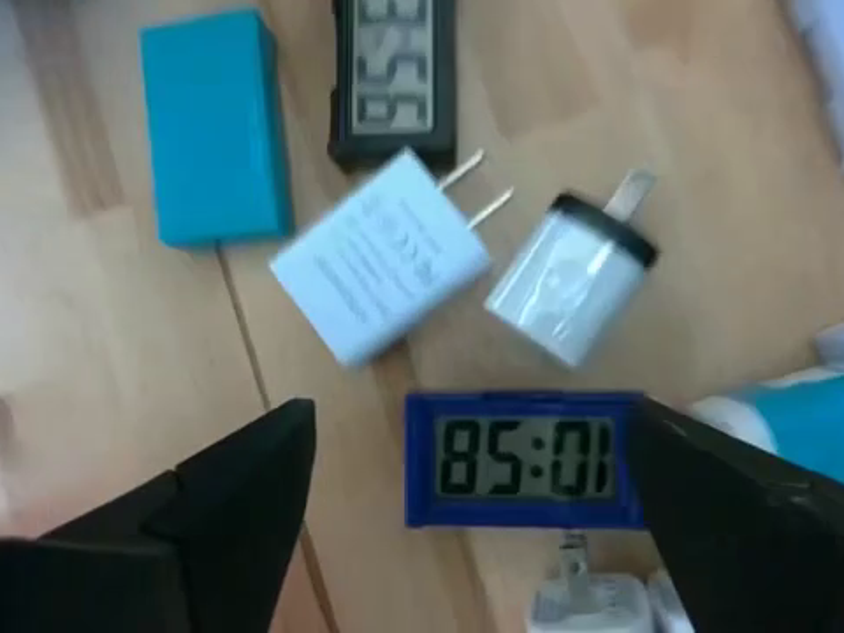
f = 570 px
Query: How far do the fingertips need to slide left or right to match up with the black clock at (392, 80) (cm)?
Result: 1.9 centimetres to the left.
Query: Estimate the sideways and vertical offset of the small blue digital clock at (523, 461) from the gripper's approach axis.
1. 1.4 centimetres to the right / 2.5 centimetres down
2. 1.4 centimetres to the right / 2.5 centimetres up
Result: 1
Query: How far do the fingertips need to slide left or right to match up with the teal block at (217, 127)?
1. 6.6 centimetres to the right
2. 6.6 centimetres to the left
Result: 2
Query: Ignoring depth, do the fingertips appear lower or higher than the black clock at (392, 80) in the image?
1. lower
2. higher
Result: 1
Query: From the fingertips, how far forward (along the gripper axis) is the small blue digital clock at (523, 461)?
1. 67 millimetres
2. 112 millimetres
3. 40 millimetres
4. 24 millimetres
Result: 4
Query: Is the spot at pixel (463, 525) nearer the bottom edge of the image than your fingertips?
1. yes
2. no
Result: 1
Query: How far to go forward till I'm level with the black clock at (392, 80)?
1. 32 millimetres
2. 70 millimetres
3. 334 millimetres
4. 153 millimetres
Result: 2
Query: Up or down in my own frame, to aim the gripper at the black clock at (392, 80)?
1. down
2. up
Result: 2
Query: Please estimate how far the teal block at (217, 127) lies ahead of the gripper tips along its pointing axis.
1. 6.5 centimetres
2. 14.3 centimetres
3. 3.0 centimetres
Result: 1
